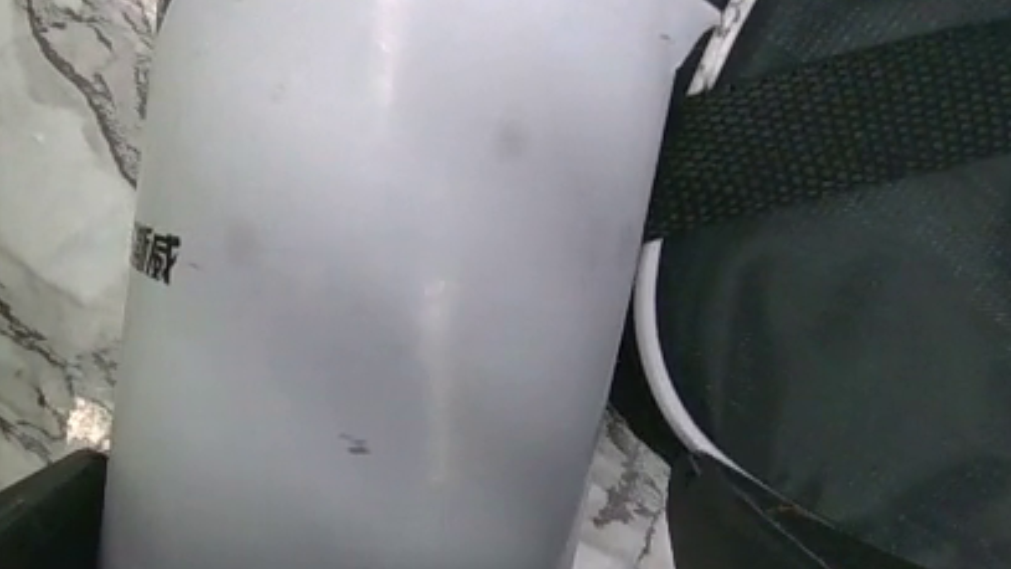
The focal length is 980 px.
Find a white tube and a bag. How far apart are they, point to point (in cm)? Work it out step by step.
White tube: at (411, 90), depth ≈ 10.0 cm
Bag: at (925, 346), depth ≈ 14.7 cm
Offset in the image plane ≈ 8.2 cm
Depth offset = 14.7 − 10.0 = 4.7 cm
Total distance = √(offset in the image plane² + depth offset²) = √(8.2² + 4.7²) = 9.5 cm
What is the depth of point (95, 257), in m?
0.164
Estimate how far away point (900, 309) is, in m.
0.146
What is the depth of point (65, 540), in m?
0.130
